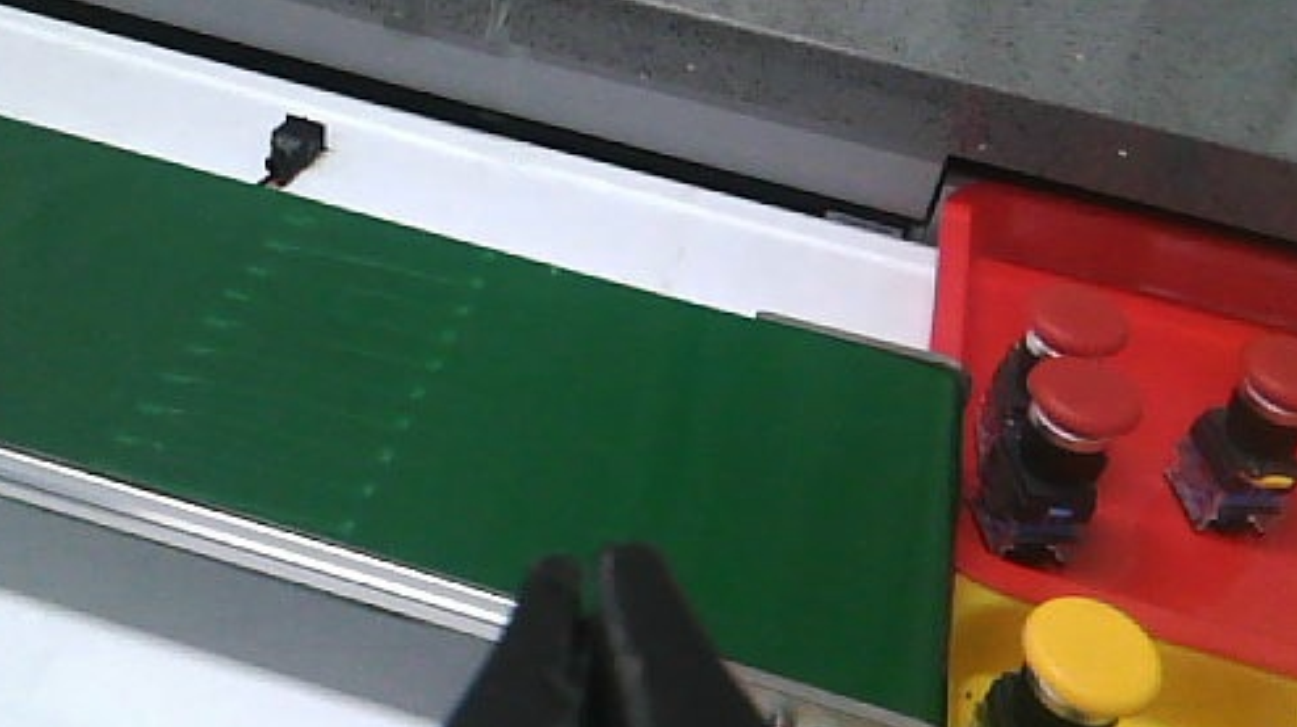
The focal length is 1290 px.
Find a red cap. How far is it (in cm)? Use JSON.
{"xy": [1075, 318], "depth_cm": 47.5}
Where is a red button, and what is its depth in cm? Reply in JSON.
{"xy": [1085, 397], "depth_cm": 44.3}
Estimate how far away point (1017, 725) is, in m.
0.385
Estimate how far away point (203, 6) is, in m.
0.672
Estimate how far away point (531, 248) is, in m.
0.596
